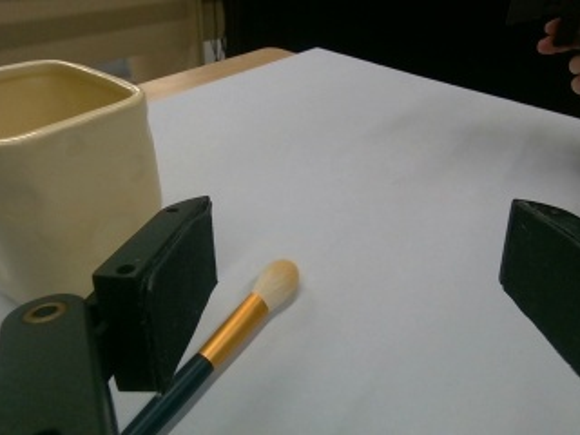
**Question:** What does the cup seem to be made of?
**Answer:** It looks like glazed ceramic.

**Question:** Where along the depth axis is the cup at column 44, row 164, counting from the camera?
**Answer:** 16.5 cm

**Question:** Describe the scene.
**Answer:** A makeup-style brush lies on a white surface between the dark jaws of a gripper. A pale yellow cup stands on the left, and part of a person's hand shows at the upper right.

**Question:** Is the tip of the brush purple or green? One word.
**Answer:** Cream

